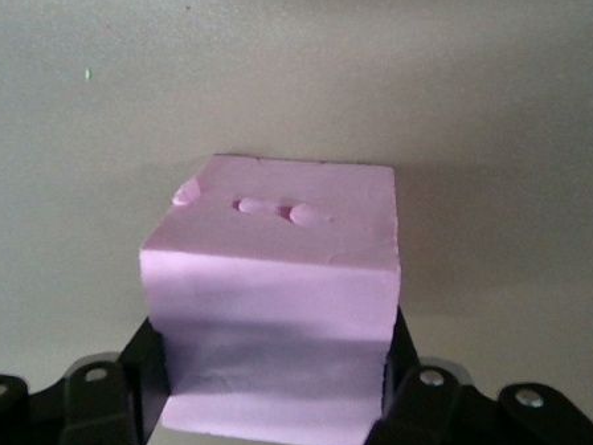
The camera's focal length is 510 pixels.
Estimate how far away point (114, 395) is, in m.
0.104
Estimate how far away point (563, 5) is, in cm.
14.7
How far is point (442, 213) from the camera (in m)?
0.175
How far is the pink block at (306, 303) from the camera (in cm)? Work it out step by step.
True size: about 6.2 cm
Edge pixels: (146, 293), (395, 310)
Size in pixels = sqrt((395 - 146)^2 + (310 - 293)^2) = 250 px
Depth = focal length * true size / size in pixels = 510 * 6.2 / 250 = 12.6 cm
